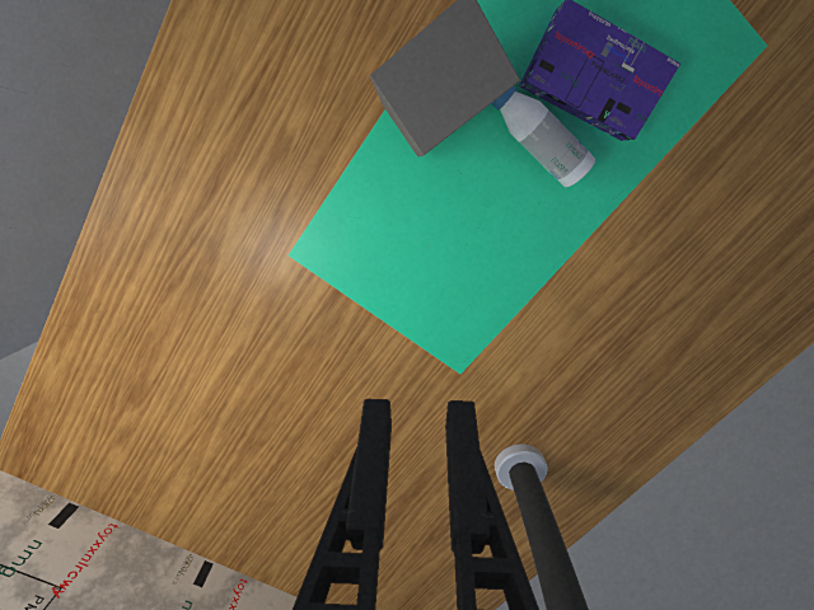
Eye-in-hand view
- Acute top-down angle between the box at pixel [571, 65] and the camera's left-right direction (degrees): 24
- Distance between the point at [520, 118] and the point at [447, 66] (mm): 177
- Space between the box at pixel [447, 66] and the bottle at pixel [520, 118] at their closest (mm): 9
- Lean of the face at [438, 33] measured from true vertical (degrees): 90
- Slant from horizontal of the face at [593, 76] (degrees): 0
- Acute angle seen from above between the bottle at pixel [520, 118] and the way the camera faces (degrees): 50
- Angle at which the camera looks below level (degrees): 69
